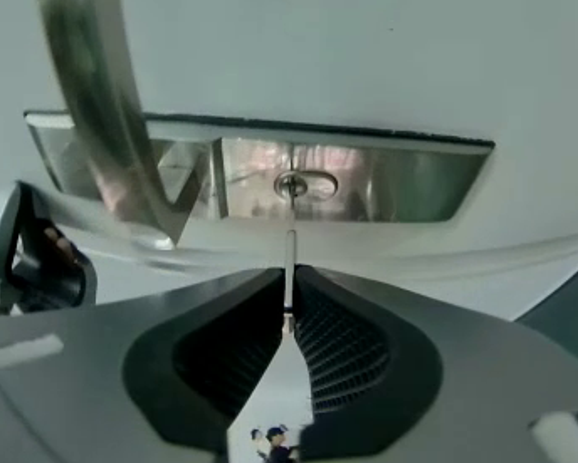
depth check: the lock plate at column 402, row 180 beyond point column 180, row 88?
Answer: yes
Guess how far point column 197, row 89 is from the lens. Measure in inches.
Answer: 4.6 in
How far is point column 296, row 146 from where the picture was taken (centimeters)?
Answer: 13.7 cm
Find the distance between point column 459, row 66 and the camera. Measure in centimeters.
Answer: 9.7 cm
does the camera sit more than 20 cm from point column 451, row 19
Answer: no
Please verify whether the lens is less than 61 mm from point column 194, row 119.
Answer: no
